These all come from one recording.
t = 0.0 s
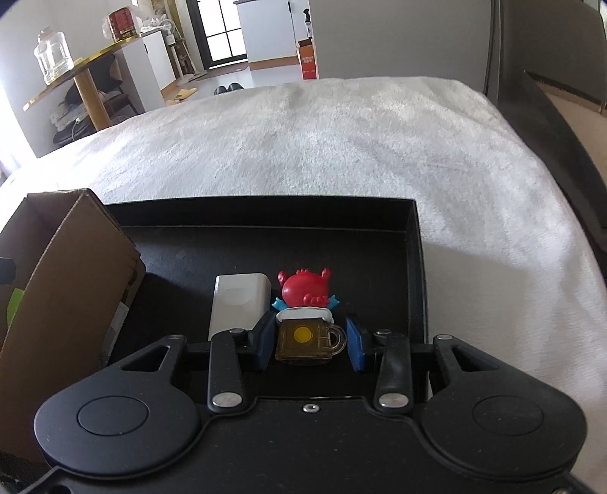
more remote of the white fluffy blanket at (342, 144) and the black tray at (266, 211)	the white fluffy blanket
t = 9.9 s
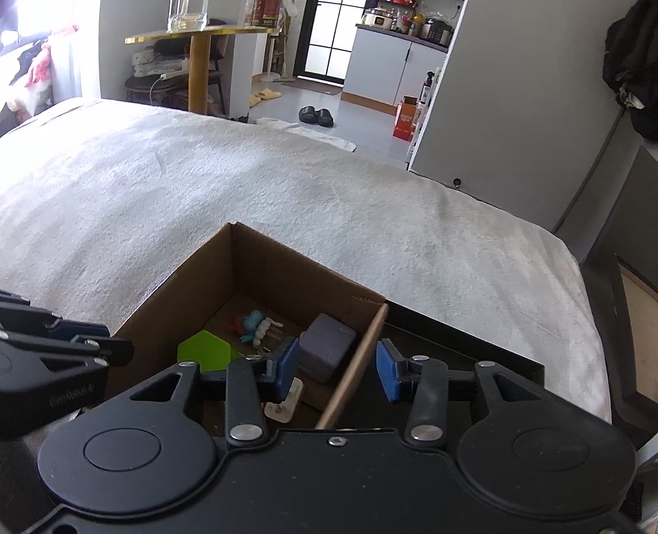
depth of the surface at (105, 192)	41 cm
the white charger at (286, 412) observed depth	20 cm
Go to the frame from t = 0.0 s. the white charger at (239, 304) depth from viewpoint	17 cm
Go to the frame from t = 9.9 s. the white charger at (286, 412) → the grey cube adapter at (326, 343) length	7 cm
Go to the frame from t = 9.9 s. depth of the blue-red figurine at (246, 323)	26 cm
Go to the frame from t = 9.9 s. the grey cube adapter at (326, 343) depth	25 cm
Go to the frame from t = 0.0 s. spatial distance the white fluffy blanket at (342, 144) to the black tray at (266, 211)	16 cm
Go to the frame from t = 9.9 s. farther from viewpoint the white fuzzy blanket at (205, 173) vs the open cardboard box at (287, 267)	the white fuzzy blanket
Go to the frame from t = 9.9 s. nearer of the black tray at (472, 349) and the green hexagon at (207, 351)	the green hexagon
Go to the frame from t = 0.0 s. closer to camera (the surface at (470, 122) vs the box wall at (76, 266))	the box wall at (76, 266)
